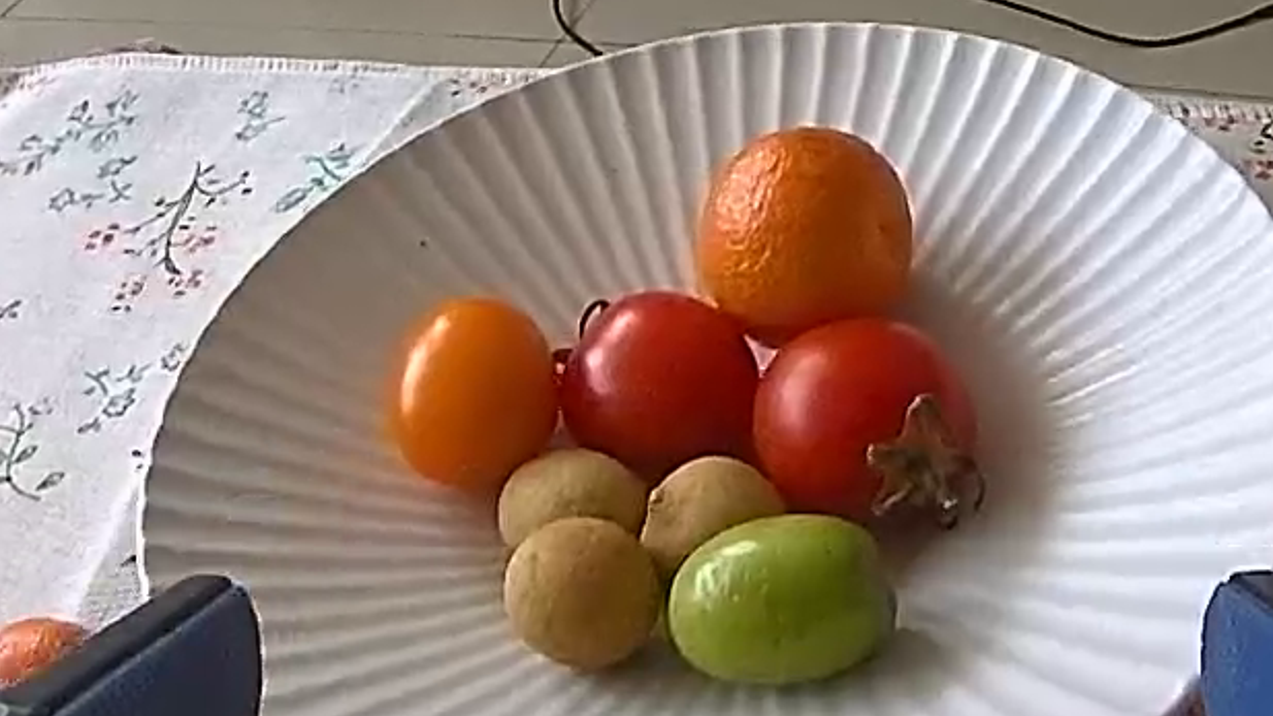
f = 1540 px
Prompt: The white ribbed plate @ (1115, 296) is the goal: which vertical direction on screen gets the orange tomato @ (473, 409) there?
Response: up

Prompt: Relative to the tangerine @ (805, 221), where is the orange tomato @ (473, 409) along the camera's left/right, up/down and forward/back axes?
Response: 0.059 m left, 0.033 m down, 0.006 m back

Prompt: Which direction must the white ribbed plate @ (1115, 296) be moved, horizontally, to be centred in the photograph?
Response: left

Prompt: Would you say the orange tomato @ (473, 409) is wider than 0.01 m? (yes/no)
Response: yes

